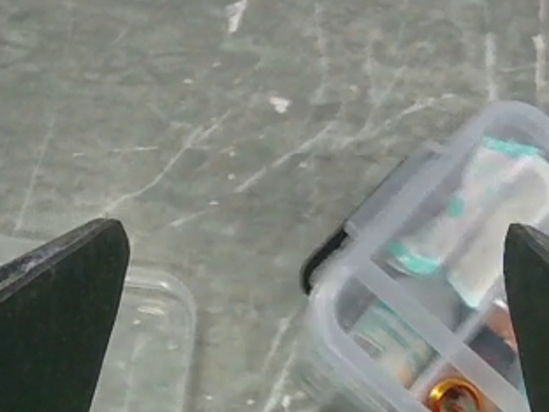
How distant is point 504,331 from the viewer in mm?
303

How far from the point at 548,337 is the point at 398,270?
0.195m

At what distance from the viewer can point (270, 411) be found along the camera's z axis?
0.393 m

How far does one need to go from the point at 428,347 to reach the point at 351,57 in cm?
25.0

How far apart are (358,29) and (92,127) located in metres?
0.197

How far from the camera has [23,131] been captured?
44.2 cm

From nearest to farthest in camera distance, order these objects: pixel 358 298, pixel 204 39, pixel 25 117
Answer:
pixel 358 298 → pixel 25 117 → pixel 204 39

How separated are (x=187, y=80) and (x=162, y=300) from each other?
0.148 m

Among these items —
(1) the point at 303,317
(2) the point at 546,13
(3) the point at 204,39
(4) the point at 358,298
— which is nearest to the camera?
(4) the point at 358,298

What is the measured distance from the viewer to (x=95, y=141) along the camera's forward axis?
17.43 inches

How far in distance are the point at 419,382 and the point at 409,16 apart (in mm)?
301

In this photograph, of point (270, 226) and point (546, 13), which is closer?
point (270, 226)

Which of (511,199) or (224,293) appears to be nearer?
(511,199)

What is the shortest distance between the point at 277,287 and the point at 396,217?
13.2 cm

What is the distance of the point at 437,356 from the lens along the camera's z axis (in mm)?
294

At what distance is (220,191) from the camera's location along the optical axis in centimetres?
43.7

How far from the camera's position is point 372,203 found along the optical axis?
32.3cm

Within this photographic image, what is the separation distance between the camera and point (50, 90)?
17.82 inches

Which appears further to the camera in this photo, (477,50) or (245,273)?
(477,50)

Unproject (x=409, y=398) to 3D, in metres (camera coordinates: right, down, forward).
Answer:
(0.054, 0.077, 0.278)

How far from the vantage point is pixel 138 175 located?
437 millimetres

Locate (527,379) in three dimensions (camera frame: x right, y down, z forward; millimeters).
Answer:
(45, 31, 122)

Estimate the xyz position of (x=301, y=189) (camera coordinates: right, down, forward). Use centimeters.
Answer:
(1.8, -1.1, 44.2)
